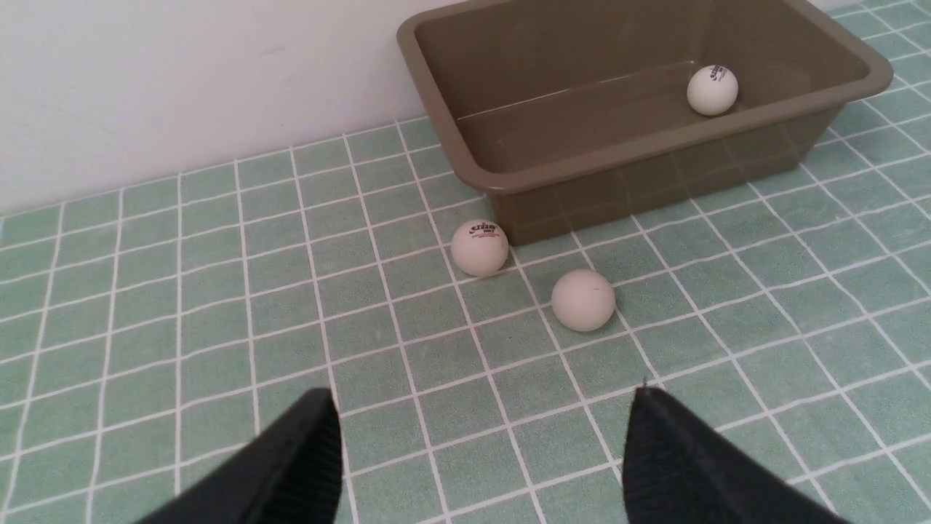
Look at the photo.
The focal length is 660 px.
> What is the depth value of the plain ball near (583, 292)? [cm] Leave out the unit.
40.4
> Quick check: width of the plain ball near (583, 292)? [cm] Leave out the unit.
3.9
